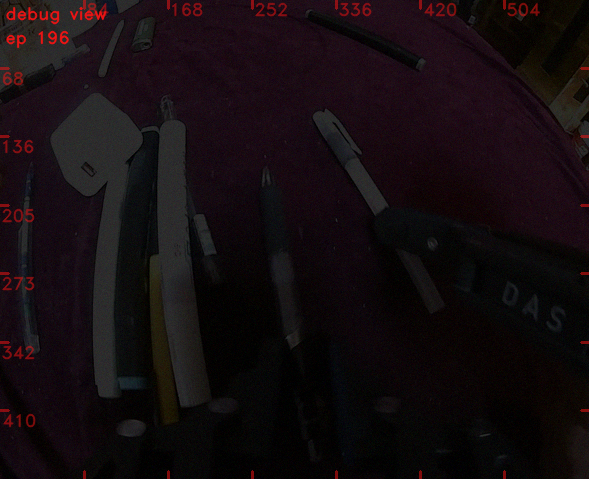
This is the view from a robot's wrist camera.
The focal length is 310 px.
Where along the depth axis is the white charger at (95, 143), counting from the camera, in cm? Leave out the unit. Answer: 13.2
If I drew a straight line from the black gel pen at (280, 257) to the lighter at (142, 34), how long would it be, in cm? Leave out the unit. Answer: 27.9
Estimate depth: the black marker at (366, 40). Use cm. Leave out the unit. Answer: 26.9
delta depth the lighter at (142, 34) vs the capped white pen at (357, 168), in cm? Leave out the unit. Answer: 5.7
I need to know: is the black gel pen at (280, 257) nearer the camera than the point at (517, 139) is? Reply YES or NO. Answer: YES
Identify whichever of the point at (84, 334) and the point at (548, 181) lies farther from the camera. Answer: point at (548, 181)
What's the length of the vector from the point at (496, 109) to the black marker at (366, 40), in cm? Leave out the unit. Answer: 15.8
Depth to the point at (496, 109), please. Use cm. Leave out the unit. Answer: 25.9
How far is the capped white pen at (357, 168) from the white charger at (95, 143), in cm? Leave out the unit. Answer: 14.8
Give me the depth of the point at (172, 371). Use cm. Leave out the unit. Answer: 10.9
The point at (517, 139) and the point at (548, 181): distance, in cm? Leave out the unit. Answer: 5.5
